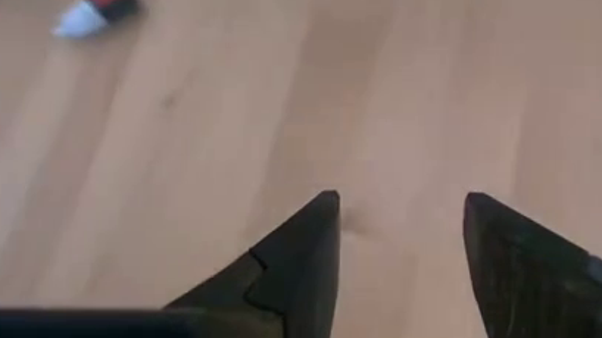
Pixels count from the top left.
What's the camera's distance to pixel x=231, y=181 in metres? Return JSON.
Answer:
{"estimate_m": 0.264}
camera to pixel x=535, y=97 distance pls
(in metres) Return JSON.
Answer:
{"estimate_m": 0.278}
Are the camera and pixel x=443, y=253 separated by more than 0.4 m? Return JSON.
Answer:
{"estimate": false}
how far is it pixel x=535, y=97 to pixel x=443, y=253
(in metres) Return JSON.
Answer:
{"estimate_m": 0.113}
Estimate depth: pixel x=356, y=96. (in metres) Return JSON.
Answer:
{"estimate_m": 0.277}
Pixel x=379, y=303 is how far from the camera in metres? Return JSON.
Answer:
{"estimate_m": 0.250}
